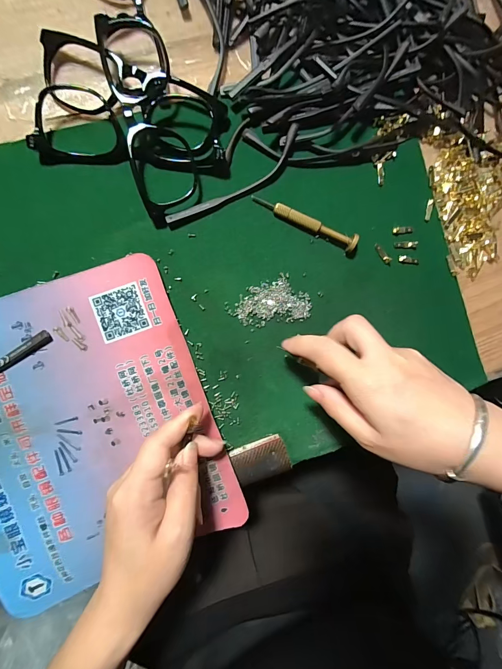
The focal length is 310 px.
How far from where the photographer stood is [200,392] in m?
0.254

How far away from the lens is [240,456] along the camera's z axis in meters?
0.262

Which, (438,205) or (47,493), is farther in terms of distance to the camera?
(438,205)

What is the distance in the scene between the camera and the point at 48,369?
9.62 inches

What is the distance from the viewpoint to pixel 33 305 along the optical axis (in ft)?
0.787

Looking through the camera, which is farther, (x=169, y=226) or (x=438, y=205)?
(x=438, y=205)

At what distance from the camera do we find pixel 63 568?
24.7 cm

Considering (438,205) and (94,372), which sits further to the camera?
(438,205)

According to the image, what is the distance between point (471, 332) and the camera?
29.2cm

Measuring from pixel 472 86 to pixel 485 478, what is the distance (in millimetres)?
313

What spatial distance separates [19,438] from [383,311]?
315 mm

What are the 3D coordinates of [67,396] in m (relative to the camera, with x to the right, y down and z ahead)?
(-0.144, 0.049, 0.246)

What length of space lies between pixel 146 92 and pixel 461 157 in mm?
273

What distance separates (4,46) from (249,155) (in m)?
0.200

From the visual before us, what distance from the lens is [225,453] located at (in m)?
0.257

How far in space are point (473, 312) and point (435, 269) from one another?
0.055 metres

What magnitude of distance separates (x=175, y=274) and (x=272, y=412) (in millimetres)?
142

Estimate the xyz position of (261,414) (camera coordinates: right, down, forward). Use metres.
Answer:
(0.009, 0.069, 0.270)

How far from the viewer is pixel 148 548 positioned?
0.183 m

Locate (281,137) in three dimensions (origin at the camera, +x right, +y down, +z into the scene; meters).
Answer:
(0.025, -0.162, 0.258)

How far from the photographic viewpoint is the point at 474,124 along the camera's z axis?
280 mm
